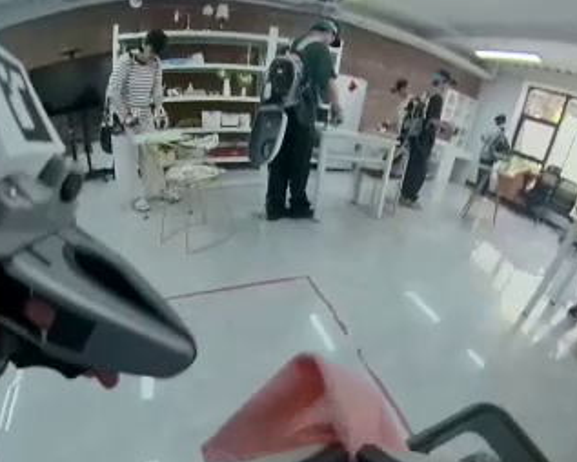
Distance of the cloth seen at (x=299, y=404) from the lens (feet)? Just the number.
Answer:
0.3
Distance of the spot at (x=384, y=239) from the lens (feet)? Just the number.
Answer:
7.6
Distance of the spot at (x=230, y=191) from the lens (feet)? Just the number.
Answer:
10.6
Distance of the spot at (x=263, y=62) from the lens (feet)? Just the number.
Answer:
12.7
Distance of the spot at (x=215, y=264) from the lens (feet)? Just the number.
Answer:
6.0
Distance of the spot at (x=288, y=321) from the lens (feet)? Just the number.
Answer:
4.4
What's the depth to the spot at (x=210, y=335) (feet)? Just the number.
Answer:
4.1
